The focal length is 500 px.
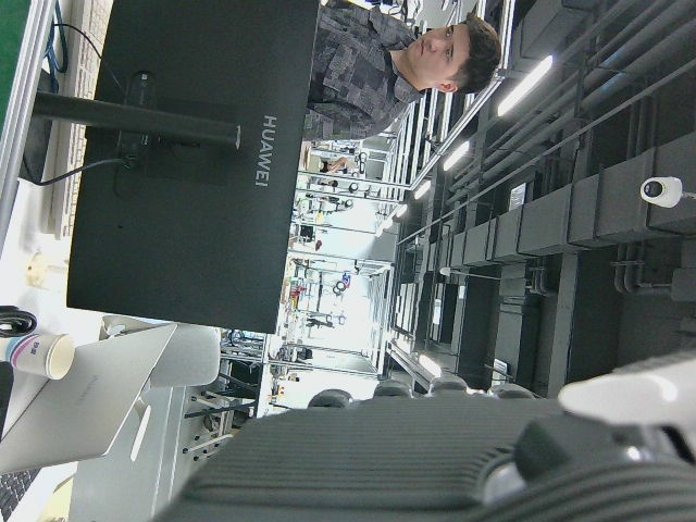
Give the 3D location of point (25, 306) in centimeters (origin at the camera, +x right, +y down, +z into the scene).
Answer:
(-49.2, 6.3, 76.4)

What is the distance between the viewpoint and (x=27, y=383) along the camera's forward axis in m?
0.804

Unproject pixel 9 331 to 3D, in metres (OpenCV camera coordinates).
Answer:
(-0.469, 0.092, 0.692)

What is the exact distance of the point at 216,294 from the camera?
2.417 feet

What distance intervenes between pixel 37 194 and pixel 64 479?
0.590 meters

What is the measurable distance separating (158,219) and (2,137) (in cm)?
29.8

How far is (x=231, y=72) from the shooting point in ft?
2.413

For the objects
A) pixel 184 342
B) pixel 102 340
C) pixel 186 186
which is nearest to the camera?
pixel 186 186

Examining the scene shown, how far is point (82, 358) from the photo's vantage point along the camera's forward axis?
89.3 cm

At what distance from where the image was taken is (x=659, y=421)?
82 millimetres

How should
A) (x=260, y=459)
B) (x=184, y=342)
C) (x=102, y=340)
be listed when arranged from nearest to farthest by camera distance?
(x=260, y=459) → (x=102, y=340) → (x=184, y=342)

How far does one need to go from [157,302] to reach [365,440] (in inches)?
27.73

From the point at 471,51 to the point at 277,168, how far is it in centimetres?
86.4

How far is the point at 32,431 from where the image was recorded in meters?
0.782

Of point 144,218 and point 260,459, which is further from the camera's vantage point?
point 144,218

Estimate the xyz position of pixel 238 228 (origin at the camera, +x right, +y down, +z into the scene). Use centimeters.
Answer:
(-16.1, -5.2, 73.4)

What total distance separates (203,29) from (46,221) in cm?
38.2

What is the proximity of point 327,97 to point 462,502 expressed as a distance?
1.456m

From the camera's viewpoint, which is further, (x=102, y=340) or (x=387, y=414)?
(x=102, y=340)

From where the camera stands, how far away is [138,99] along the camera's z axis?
73.6cm

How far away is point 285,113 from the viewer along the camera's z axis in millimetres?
736

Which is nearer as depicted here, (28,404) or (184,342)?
(28,404)

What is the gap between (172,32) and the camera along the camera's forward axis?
2.415ft
